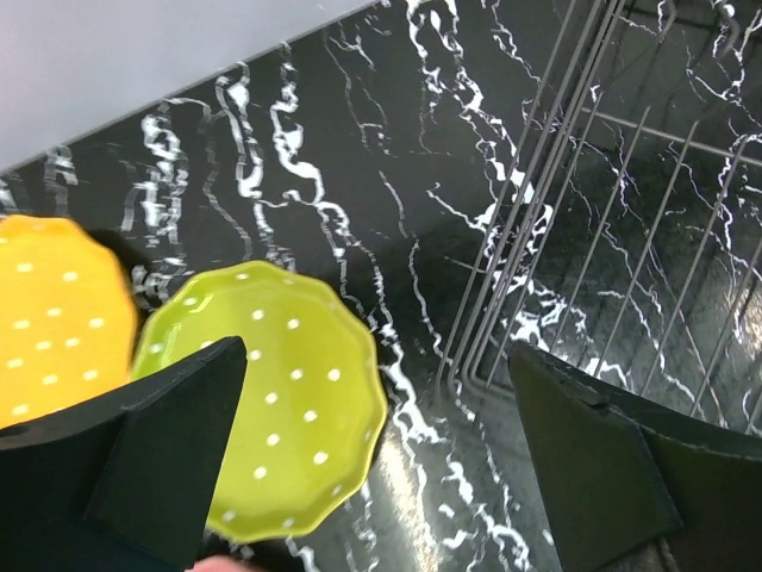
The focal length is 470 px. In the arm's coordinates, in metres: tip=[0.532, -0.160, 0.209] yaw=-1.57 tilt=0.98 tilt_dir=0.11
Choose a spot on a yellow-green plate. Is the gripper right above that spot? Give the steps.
Yellow-green plate: pixel (311, 414)
Going straight down, the gripper lands at: (422, 345)
Error right in the image ≈ -0.080 m
Error up in the image ≈ -0.050 m
Image right, in the arm's axes = (cos(yaw), sin(yaw)) = (cos(-1.57), sin(-1.57)) = (0.001, -1.000)
Image up, in the arm's axes = (-sin(yaw), cos(yaw)) = (1.000, 0.001)
Move = error right × image right + error up × image up = -0.080 × (0.001, -1.000) + (-0.050) × (1.000, 0.001) = (-0.050, 0.080) m
Target = tip + move = (0.532, -0.160) + (-0.050, 0.080) = (0.482, -0.080) m
Distance to move = √((-0.050)² + 0.080²) = 0.094 m
Lined up (within 0.02 m)? 0.094 ≥ 0.02, so no
